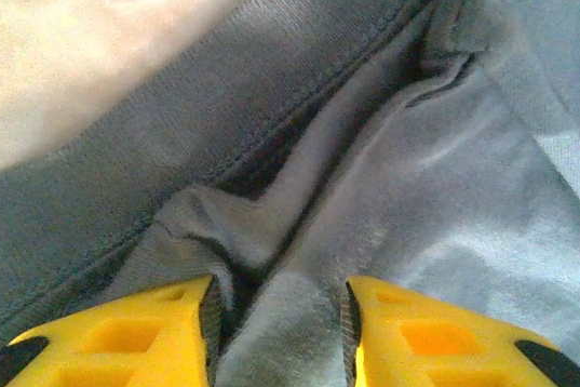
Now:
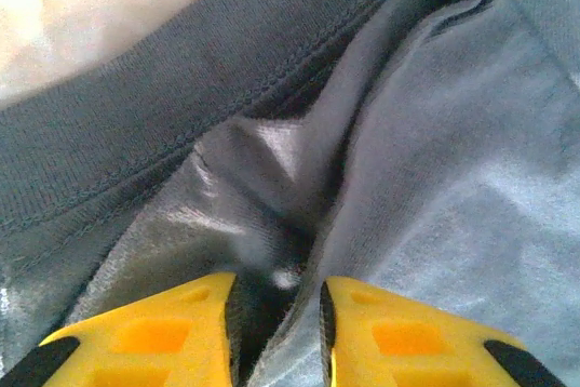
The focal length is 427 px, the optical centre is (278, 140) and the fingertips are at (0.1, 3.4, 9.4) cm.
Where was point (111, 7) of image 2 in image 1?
[52, 90]
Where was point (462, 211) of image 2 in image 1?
[430, 270]
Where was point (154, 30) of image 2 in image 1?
[104, 114]
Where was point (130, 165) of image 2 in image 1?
[81, 257]
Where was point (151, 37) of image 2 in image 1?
[101, 121]
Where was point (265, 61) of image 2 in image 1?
[228, 136]
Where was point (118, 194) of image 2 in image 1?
[69, 288]
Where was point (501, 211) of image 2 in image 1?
[468, 265]
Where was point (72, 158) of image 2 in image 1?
[15, 256]
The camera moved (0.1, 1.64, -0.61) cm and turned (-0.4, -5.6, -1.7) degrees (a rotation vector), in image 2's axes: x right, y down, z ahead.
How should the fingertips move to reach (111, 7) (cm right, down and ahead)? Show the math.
Match in image 1: (52, 90)
Lens distortion: small
Without the rotation = (52, 90) rotated by (0.4, 5.6, 1.7) degrees = (104, 83)
Disparity in y = 83 − 7 = 76 px
Pixels from centre = 83 − 140 = -57 px
Depth = (focal length × move down − pixels from centre × move ahead) ÷ disparity = (427 × 1.64 − (-57) × (-0.61)) ÷ 76 = (700.28 − 34.77) ÷ 76 = 665.51 ÷ 76 = 8.8 cm
Right of the camera = (x − centre x) × depth ÷ focal length = (111 − 278) × 8.8 ÷ 427 = -3.4 cm
Down from the camera = (y − centre y) × depth ÷ focal length = (7 − 140) × 8.8 ÷ 427 = -2.7 cm
From the fingertips = (right, down, depth) − fingertips = (-3.4, -2.7, 8.8) − (0.1, 3.4, 9.4) = (-3.5, -6.1, -0.6) cm
Between the fingers? no
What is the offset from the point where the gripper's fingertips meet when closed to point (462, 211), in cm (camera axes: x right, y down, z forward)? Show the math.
Match in image 1: (430, 270)
Lens distortion: small
Without the rotation = (430, 270) rotated by (0.4, 5.6, 1.7) degrees = (474, 277)
Disparity in y = 277 − 211 = 66 px
Pixels from centre = 277 − 140 = 137 px
Depth = (focal length × move down − pixels from centre × move ahead) ÷ disparity = (427 × 1.64 − 137 × (-0.61)) ÷ 66 = (700.28 − (-83.57)) ÷ 66 = 783.85 ÷ 66 = 11.9 cm
Right of the camera = (x − centre x) × depth ÷ focal length = (462 − 278) × 11.9 ÷ 427 = 5.1 cm
Down from the camera = (y − centre y) × depth ÷ focal length = (211 − 140) × 11.9 ÷ 427 = 2.0 cm
From the fingertips = (right, down, depth) − fingertips = (5.1, 2.0, 11.9) − (0.1, 3.4, 9.4) = (5.0, -1.4, 2.5) cm
Between the fingers? no
